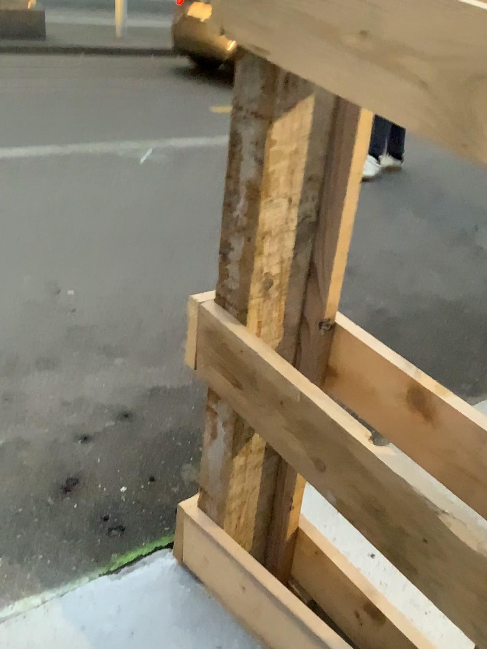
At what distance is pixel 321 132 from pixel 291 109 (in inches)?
2.6

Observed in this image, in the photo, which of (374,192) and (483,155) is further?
(374,192)

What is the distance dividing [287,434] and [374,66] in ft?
1.68

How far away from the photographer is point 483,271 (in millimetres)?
3105

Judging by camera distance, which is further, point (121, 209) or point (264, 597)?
point (121, 209)

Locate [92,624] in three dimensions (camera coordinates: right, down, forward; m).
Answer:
(-0.26, 0.52, 1.22)

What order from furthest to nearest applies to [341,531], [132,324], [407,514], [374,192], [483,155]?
[374,192]
[132,324]
[341,531]
[407,514]
[483,155]

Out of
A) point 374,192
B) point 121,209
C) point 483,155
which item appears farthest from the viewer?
point 374,192

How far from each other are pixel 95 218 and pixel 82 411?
5.66ft

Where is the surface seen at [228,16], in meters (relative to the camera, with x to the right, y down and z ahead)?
(-0.02, -0.39, 0.90)

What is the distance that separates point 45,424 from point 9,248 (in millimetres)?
1395

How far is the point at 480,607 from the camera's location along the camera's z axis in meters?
0.80

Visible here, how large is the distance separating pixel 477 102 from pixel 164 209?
303 centimetres

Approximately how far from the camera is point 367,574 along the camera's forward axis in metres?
1.42

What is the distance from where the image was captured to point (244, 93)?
3.08ft

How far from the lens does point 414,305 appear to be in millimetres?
2697

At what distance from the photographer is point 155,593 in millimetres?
1303

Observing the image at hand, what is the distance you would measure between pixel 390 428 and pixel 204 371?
1.00 ft

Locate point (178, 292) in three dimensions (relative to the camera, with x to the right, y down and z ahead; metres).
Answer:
(-0.25, -0.12, 2.71)

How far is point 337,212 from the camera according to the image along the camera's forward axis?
1.02m

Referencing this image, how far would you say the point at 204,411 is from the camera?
1.20m

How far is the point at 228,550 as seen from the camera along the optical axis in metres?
1.22
